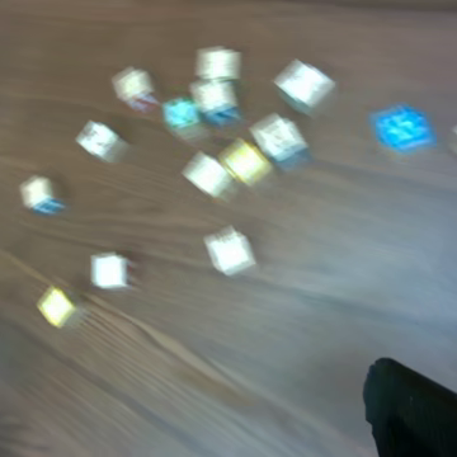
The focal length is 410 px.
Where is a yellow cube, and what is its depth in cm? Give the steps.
Pixel: (244, 160)
Edges: (232, 175), (258, 150)
Size in pixels = √((258 - 232)² + (175 - 150)²) = 36 px
Actual size ≈ 3.2 cm
Distance from the camera = focal length · actual size / size in pixels = 410 · 3.2 / 36 = 36.4 cm
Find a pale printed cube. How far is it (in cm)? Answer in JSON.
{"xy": [227, 243], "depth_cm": 37.3}
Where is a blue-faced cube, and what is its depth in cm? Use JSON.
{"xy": [403, 127], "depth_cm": 33.2}
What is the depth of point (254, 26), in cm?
44.7
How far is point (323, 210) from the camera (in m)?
0.38
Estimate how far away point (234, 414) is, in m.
0.37
